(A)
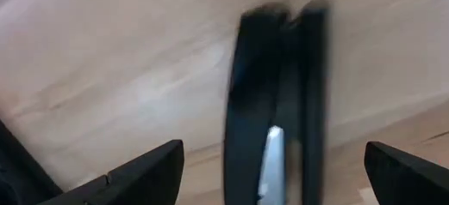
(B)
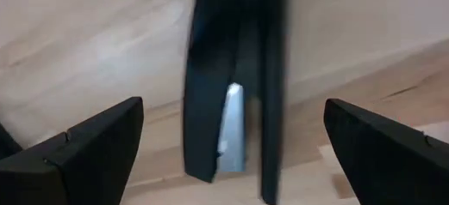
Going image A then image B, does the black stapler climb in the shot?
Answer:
yes
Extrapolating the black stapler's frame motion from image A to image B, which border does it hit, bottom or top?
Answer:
top
